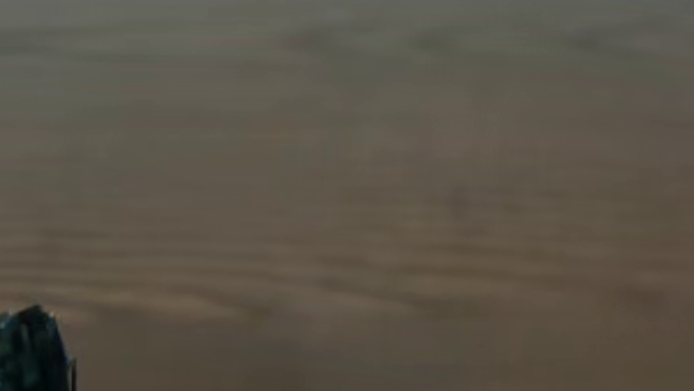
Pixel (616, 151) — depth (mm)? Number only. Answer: 408
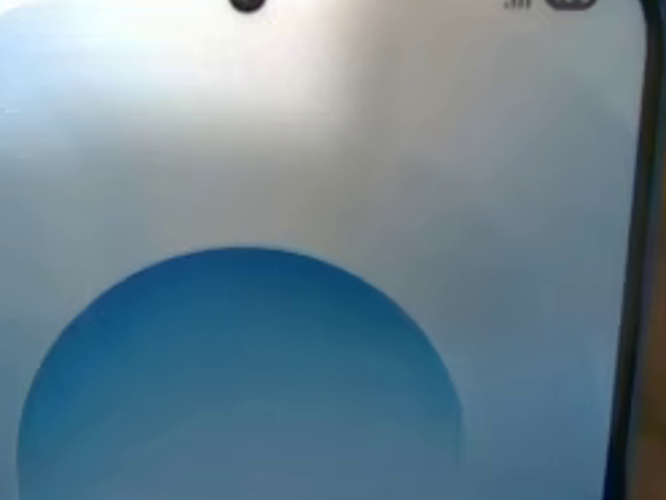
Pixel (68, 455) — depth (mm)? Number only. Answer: 85
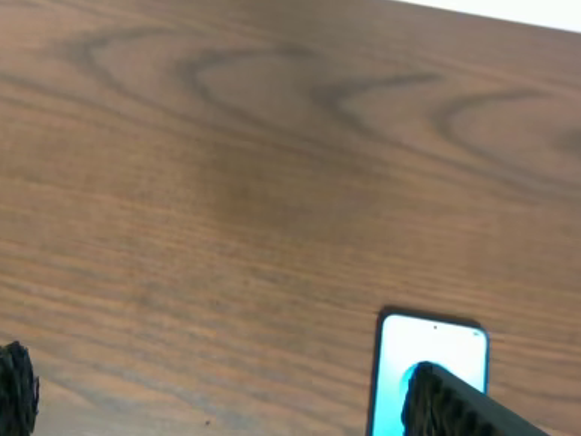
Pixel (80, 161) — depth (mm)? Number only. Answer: 341
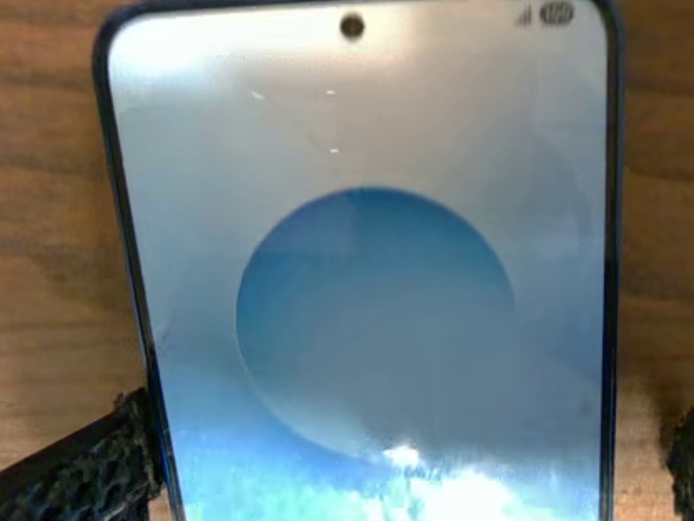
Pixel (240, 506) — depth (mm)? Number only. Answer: 97
